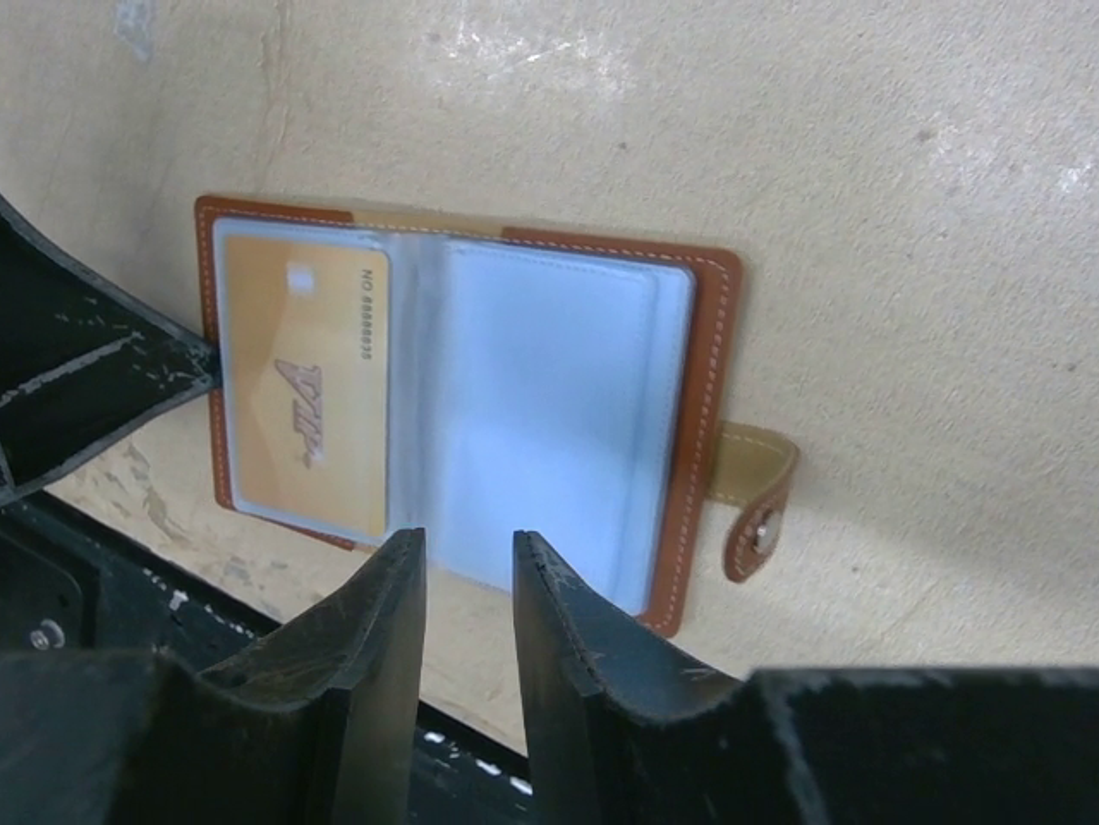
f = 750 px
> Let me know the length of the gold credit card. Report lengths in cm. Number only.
8.5
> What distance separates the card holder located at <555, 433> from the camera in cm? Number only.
19.1
